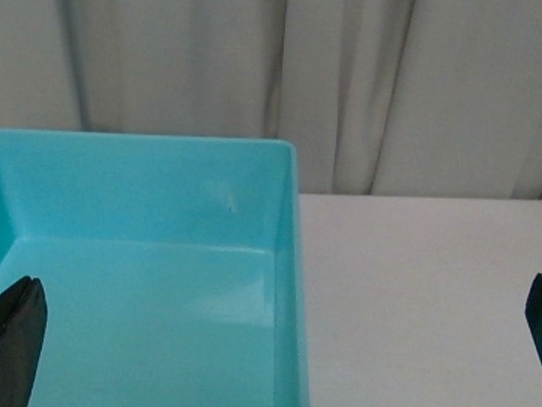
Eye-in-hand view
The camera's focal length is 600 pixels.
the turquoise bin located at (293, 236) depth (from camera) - 0.350 meters
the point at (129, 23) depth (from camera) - 0.444 meters
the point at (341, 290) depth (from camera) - 0.477 meters
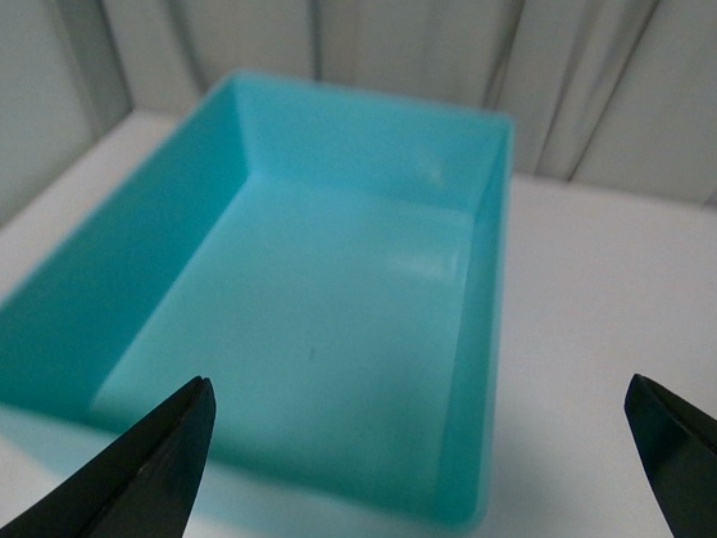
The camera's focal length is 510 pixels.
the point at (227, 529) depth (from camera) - 0.276 meters
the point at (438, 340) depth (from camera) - 0.370 meters
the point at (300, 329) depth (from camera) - 0.371 meters
